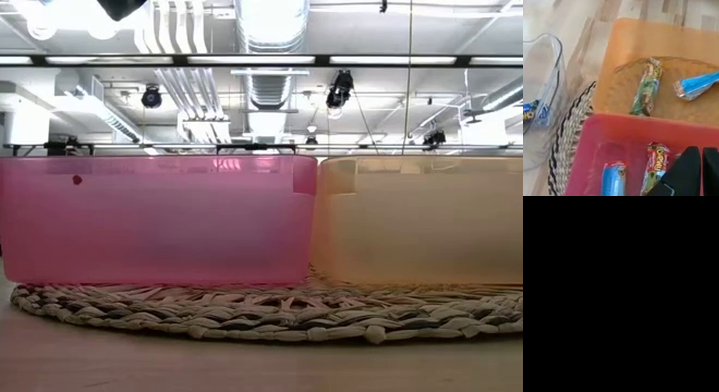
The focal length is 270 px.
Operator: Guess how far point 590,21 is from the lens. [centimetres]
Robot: 56.1cm.
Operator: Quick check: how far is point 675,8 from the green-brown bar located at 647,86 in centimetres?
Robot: 24.1cm.
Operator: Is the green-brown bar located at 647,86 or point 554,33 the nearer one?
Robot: The green-brown bar located at 647,86.
